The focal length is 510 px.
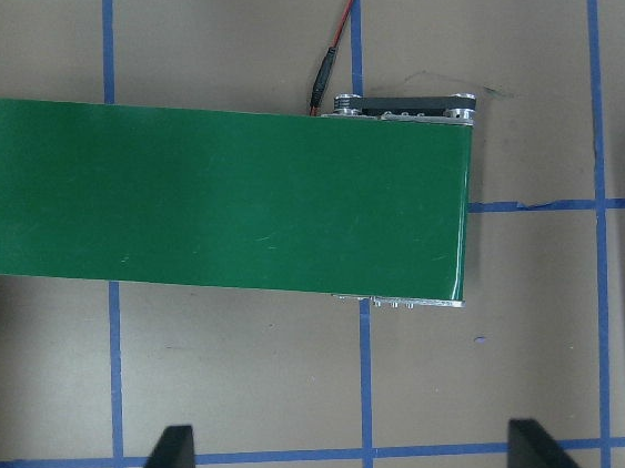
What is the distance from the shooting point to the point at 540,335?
51.5cm

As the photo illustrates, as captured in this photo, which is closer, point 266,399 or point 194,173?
point 194,173

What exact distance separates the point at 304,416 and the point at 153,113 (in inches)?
12.58

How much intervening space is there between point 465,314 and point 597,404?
0.539 feet

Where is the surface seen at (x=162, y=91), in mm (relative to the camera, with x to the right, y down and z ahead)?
(-147, -140, 506)

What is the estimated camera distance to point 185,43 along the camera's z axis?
1.664ft

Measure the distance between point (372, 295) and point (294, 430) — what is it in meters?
0.174

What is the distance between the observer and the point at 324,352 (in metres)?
0.509

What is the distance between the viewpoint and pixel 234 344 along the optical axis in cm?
50.7

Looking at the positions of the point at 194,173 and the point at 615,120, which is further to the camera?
the point at 615,120

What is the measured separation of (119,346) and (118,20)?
1.054ft

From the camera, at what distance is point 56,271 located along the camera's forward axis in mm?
433

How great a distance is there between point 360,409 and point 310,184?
234mm

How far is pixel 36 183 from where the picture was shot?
17.09 inches

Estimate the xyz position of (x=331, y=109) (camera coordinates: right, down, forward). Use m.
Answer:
(0.019, -0.124, 0.510)

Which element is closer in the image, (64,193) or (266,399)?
(64,193)

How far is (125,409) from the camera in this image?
0.503 meters

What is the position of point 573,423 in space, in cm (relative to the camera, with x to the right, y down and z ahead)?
(26.4, 19.2, 51.5)

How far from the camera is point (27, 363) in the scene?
1.643 ft

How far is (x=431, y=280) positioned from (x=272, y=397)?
19.9 centimetres

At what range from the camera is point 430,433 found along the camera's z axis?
511mm
